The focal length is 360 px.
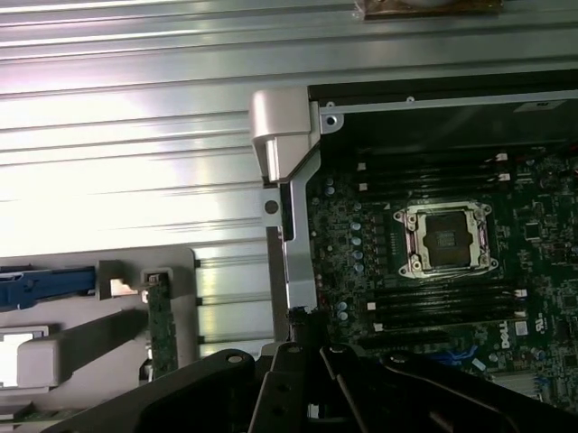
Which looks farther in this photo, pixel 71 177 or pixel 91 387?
pixel 71 177

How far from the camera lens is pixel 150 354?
0.292 metres

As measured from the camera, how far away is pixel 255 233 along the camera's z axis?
37.8 centimetres

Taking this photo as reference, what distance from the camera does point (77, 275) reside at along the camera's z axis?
30.7cm

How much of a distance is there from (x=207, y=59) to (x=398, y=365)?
39.0cm

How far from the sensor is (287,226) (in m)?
0.229

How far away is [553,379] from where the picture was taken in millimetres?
350

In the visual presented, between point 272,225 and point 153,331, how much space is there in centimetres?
14.8

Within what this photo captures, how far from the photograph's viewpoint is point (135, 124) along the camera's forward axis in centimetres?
39.0

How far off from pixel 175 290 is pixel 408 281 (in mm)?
238

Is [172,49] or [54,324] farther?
[172,49]

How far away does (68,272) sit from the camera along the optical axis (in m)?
0.295

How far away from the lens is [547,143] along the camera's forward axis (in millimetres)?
367

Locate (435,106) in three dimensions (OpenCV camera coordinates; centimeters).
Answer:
(9.2, -7.1, 22.1)

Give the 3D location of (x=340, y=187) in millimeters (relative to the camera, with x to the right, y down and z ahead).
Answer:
(54, -34, 363)

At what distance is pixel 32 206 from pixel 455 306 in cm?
45.8

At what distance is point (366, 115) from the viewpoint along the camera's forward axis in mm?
229

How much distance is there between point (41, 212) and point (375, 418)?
0.425m

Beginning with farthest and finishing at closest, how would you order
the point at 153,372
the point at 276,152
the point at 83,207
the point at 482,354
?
the point at 83,207 → the point at 482,354 → the point at 153,372 → the point at 276,152

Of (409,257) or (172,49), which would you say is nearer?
(409,257)

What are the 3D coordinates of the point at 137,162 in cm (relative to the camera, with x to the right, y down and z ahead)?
(-16.4, -6.4, 38.7)

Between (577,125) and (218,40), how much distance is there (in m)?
0.367

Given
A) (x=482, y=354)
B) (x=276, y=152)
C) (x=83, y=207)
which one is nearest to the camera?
(x=276, y=152)
